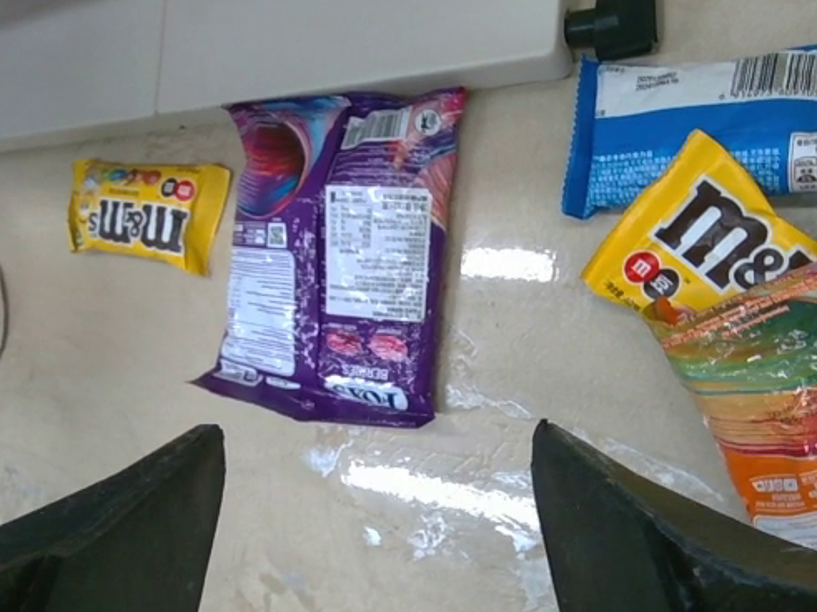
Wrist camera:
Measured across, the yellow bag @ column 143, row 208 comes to 2in.
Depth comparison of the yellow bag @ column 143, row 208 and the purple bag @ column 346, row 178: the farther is the yellow bag.
